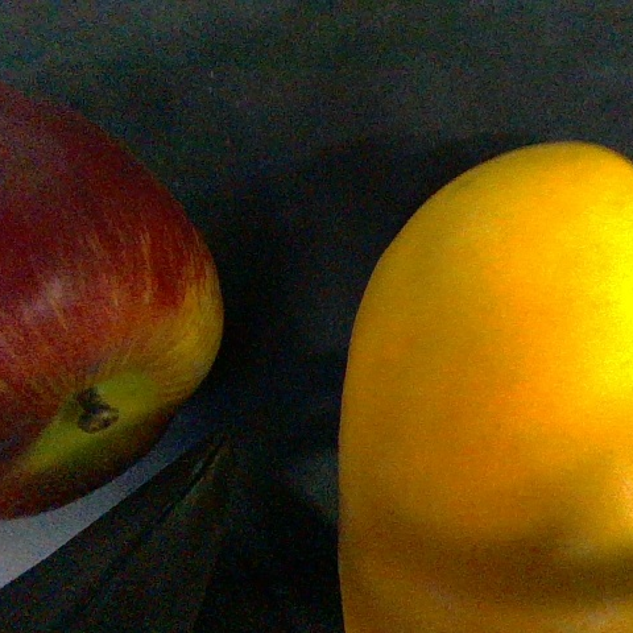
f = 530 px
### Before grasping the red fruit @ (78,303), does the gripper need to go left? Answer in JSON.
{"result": true}

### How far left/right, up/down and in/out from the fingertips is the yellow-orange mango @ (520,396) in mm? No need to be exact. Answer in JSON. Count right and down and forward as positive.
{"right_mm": 9, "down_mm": -26, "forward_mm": -20}

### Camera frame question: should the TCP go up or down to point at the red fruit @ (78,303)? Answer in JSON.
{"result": "up"}

